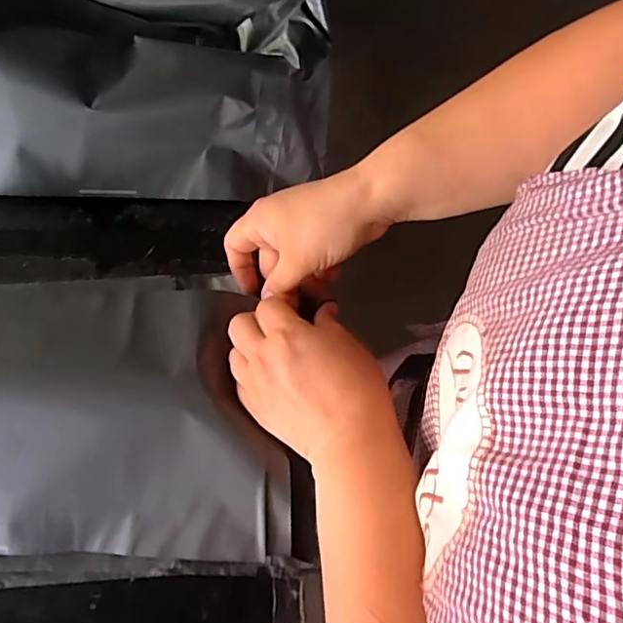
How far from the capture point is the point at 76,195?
18.44 inches

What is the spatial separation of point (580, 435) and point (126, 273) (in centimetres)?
37.6

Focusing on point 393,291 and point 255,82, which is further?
point 393,291

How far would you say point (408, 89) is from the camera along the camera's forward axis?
132.4 cm

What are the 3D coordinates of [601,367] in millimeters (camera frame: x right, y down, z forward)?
(100, 19, 199)

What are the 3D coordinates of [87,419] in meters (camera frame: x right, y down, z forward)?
(-0.154, 0.074, 0.363)

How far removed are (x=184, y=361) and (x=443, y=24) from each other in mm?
1160

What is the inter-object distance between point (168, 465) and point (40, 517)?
0.319 feet

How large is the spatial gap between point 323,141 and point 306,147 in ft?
0.052

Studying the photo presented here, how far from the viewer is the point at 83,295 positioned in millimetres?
417

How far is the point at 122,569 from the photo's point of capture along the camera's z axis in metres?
0.393

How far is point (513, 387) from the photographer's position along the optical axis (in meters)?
0.225

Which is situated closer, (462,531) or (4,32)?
(462,531)

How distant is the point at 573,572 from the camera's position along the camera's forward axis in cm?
17.8

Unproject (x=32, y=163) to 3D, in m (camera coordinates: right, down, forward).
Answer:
(-0.244, -0.130, 0.448)

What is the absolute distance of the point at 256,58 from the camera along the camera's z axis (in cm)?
45.8

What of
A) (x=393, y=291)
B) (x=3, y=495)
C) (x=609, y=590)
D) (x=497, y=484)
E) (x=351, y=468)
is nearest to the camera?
(x=609, y=590)

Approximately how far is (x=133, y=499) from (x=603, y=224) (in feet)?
1.081

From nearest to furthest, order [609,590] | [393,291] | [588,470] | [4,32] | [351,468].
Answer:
[609,590] → [588,470] → [351,468] → [4,32] → [393,291]

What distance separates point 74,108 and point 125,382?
23.6 cm

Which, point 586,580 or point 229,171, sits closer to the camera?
point 586,580

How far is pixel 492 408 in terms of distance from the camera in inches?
9.12

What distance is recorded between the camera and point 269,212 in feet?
1.276
